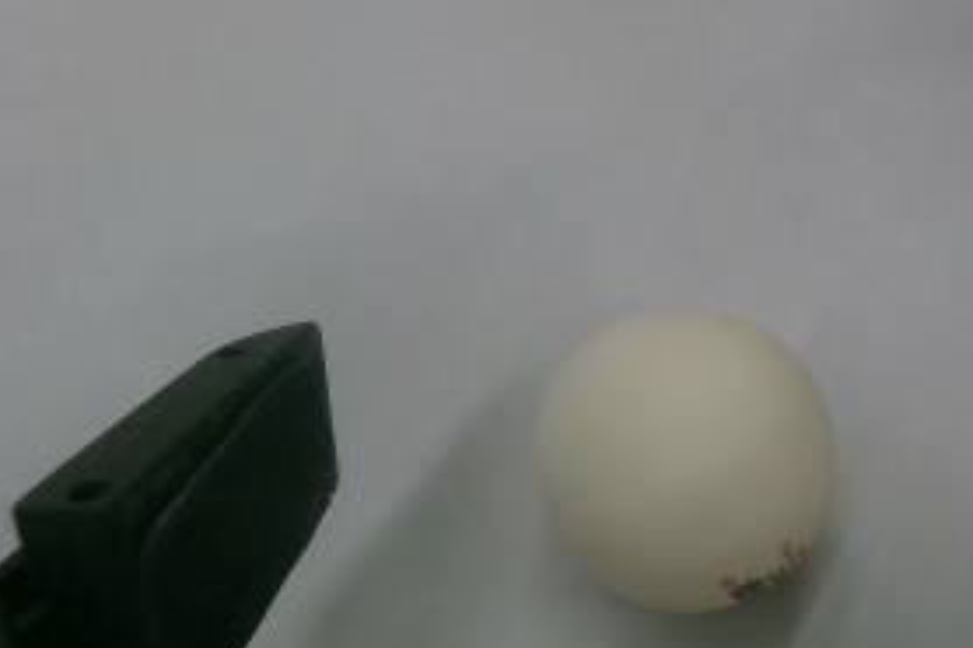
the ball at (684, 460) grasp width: 3.7 cm
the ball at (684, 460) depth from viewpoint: 8.7 cm
